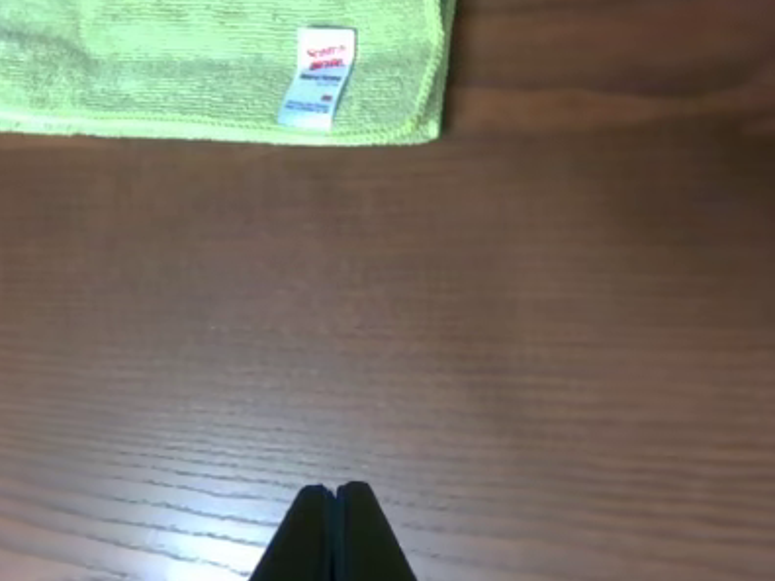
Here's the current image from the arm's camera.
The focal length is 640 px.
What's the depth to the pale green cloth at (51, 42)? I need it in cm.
25.7 cm

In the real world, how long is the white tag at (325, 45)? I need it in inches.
1.6 in

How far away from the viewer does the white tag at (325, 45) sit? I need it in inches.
9.2 in

